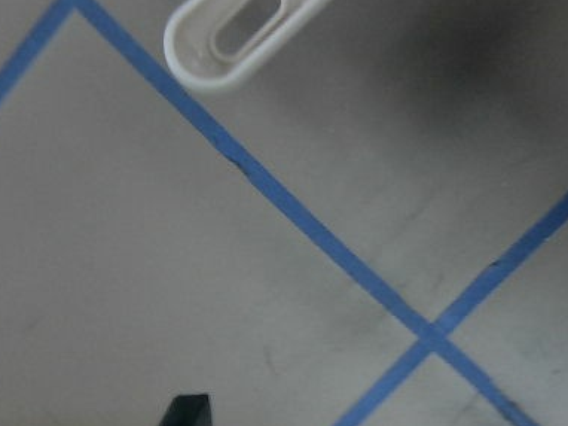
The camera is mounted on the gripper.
From the viewpoint of this photo, the surface at 155,192 is 36 cm away.
From the viewpoint of this photo, the surface at 347,110 is 33 cm away.
From the viewpoint of this photo, the surface at 238,175 is 35 cm away.
From the viewpoint of this photo, the surface at 296,203 is 34 cm away.
From the viewpoint of this photo, the surface at 442,420 is 35 cm away.
From the viewpoint of this photo, the surface at 470,32 is 31 cm away.
In camera coordinates, the surface at 109,125 has a depth of 35 cm.
Taking depth into account, the surface at 296,203 and the surface at 347,110 are 5 cm apart.
